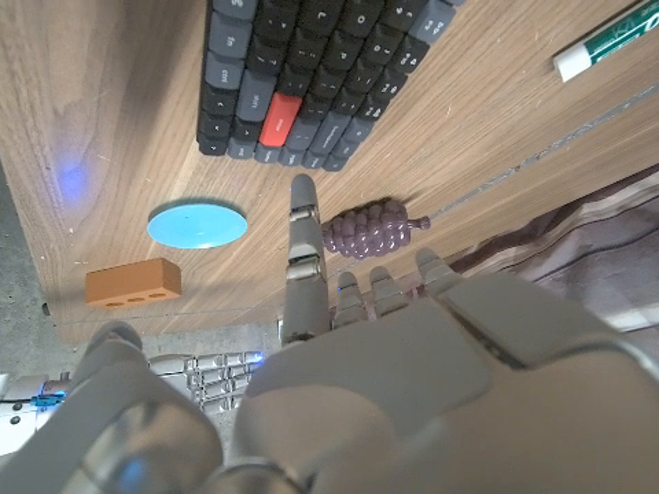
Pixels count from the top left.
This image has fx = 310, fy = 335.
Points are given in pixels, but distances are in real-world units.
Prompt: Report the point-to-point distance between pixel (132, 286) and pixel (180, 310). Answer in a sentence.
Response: The distance from pixel (132, 286) to pixel (180, 310) is 29.8 cm.

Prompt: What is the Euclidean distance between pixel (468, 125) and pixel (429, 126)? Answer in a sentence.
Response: As the crow flies, pixel (468, 125) to pixel (429, 126) is 4.1 cm.

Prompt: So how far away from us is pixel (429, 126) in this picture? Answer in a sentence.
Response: The z-distance from the camera to pixel (429, 126) is 27.1 cm.

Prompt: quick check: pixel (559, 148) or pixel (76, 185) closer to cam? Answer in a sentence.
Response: Out of pixel (559, 148) and pixel (76, 185), closest to the camera is pixel (76, 185).

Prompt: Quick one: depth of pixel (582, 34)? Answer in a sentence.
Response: Relative to the camera, pixel (582, 34) sits at a depth of 21.6 cm.

